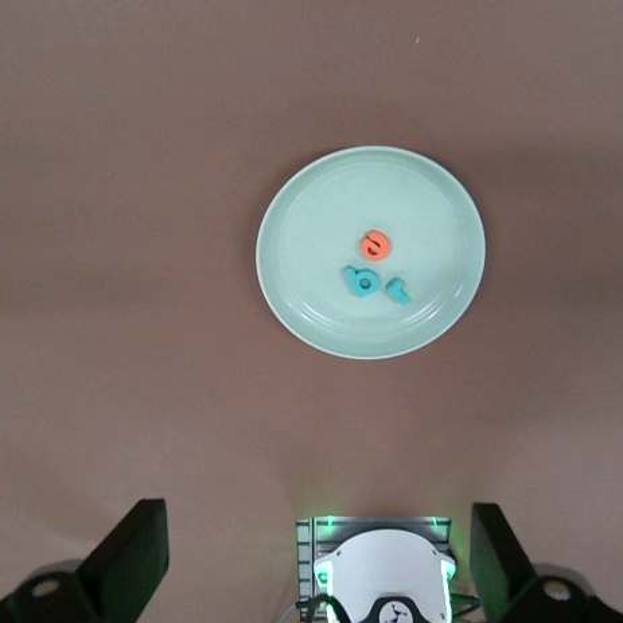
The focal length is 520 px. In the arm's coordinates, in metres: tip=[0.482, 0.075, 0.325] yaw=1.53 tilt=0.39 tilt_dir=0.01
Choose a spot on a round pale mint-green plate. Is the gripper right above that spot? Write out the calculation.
Round pale mint-green plate: pixel (357, 191)
Where the gripper would land: (332, 213)
Error right in the picture ≈ 0.021 m
Error up in the picture ≈ 0.019 m
Picture right, in the arm's axes = (cos(yaw), sin(yaw)) = (cos(1.53), sin(1.53)) = (0.041, 0.999)
Picture up, in the arm's axes = (-sin(yaw), cos(yaw)) = (-0.999, 0.041)
Move = error right × picture right + error up × picture up = 0.021 × (0.041, 0.999) + 0.019 × (-0.999, 0.041) = (-0.018, 0.022) m
Goal = tip + move = (0.482, 0.075) + (-0.018, 0.022) = (0.464, 0.097) m
Distance to move = √((-0.018)² + 0.022²) = 0.028 m
Lined up (within 0.02 m)? 0.028 ≥ 0.02, so no
